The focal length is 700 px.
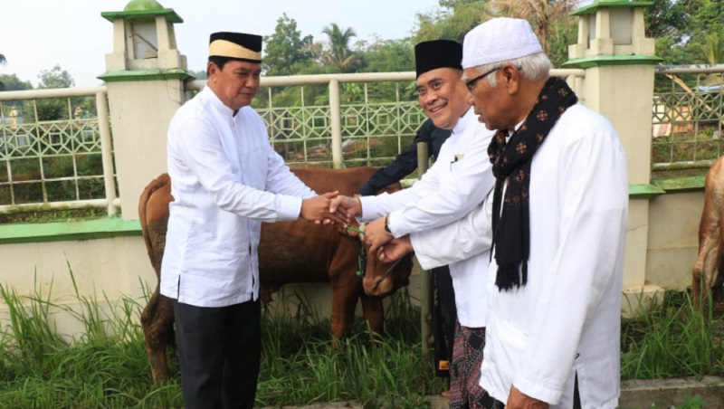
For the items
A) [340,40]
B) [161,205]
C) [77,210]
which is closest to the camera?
[161,205]

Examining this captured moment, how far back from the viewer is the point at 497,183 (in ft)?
7.04

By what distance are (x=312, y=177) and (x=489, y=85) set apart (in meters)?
2.95

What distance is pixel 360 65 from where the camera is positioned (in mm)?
59688

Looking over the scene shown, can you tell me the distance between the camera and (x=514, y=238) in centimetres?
196

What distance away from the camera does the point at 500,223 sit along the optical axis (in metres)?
2.03

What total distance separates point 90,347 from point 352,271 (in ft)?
6.17

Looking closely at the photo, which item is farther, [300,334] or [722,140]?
[722,140]

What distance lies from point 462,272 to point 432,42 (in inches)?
45.0

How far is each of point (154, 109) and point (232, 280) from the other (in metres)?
2.19

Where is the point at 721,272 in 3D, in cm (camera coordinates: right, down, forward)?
(274, 52, 530)

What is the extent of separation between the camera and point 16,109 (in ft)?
17.2

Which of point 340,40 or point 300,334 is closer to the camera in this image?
point 300,334

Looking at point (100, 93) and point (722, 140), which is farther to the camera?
point (722, 140)

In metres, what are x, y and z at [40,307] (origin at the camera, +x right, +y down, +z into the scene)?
(-2.32, 0.74, 5.02)

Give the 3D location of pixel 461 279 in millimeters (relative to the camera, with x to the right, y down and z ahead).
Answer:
(395, 297, 2773)

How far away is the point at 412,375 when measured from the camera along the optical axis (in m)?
4.16

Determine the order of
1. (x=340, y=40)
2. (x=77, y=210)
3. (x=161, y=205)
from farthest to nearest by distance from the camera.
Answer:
1. (x=340, y=40)
2. (x=77, y=210)
3. (x=161, y=205)

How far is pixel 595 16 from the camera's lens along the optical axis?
5.55m

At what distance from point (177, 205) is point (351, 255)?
1.70 metres

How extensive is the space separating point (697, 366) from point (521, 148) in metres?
3.02

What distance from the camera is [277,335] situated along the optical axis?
4824 mm

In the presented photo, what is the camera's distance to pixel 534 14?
2938 centimetres
